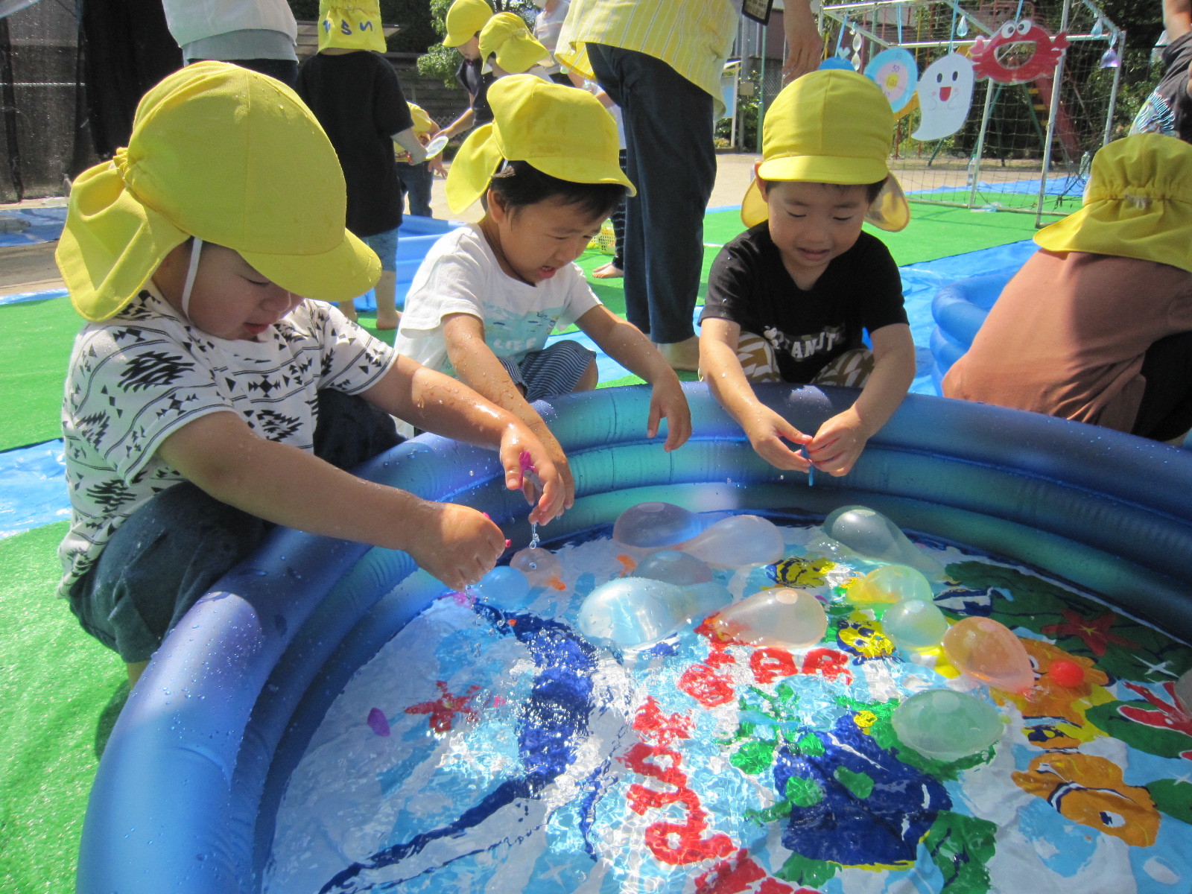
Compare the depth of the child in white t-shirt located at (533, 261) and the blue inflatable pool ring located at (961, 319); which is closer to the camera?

The child in white t-shirt

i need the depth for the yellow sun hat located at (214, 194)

90.6 cm

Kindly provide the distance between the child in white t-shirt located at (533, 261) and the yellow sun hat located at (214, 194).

51.0 cm

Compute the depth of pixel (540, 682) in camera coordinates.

109.4 cm

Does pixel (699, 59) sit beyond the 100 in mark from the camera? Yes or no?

No

